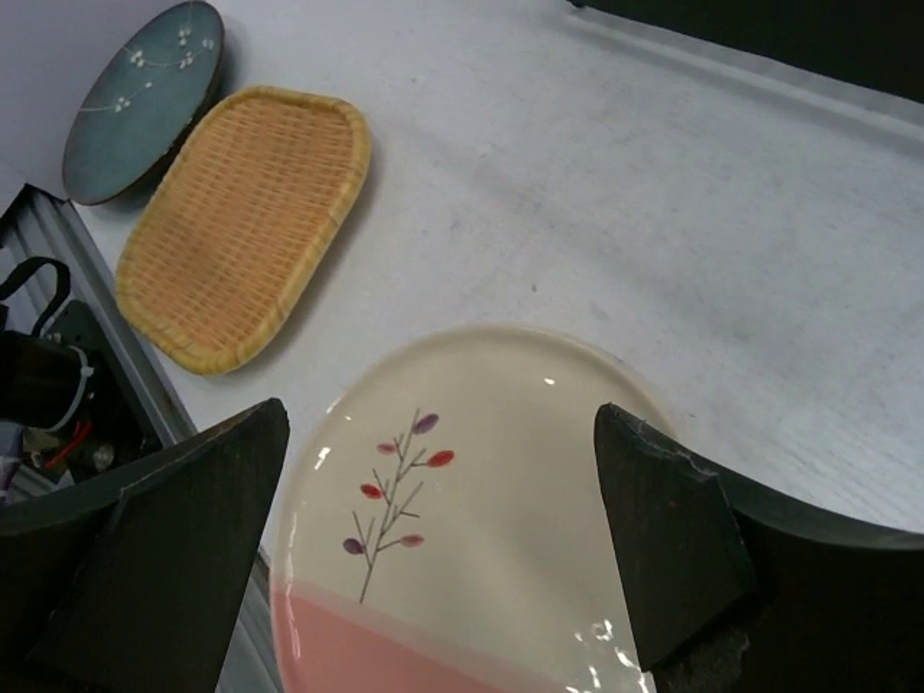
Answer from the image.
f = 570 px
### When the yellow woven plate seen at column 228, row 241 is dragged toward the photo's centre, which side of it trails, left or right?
Left.

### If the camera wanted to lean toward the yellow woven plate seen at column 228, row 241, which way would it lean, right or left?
Left.

